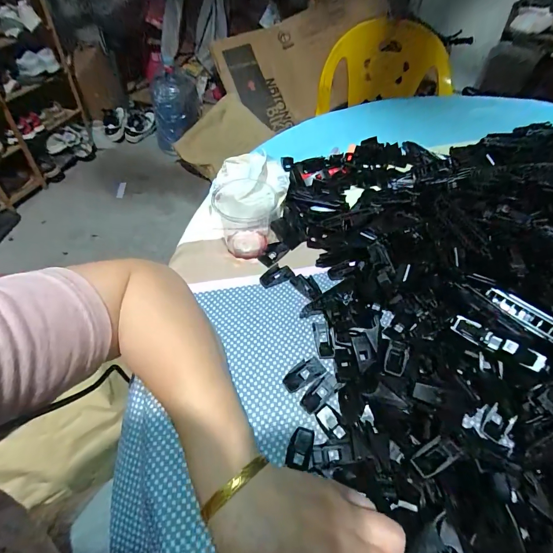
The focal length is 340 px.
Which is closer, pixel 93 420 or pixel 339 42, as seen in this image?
pixel 93 420

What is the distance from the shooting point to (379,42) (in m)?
1.534

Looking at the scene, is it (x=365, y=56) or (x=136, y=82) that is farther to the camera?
(x=136, y=82)

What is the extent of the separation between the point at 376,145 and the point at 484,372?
17.23 inches

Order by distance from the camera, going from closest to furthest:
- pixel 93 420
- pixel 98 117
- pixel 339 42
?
pixel 93 420 → pixel 339 42 → pixel 98 117

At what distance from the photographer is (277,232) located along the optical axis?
0.443 meters

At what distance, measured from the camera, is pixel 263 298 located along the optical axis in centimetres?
37.7

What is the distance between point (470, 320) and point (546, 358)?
64 millimetres

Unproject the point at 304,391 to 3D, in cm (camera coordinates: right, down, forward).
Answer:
(2.6, 10.4, 30.8)

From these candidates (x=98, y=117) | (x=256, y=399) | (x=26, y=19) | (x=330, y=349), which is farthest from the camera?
(x=98, y=117)

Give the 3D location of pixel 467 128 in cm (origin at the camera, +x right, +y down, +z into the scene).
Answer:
(43.8, -34.1, 77.8)

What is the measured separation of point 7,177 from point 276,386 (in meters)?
2.005

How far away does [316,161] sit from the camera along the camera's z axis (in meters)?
0.563

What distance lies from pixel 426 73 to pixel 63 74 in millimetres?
2007

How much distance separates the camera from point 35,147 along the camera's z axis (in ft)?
6.035

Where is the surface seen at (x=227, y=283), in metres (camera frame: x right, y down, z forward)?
(-0.057, 0.008, 0.389)

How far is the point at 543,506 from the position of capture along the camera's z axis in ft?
0.786

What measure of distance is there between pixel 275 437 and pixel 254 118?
2000 mm

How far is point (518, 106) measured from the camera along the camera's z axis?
0.761 metres

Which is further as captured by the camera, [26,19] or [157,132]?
[157,132]

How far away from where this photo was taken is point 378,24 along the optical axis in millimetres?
1476

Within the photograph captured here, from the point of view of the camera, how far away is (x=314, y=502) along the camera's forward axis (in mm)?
202

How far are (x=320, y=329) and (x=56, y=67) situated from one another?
232.1 centimetres
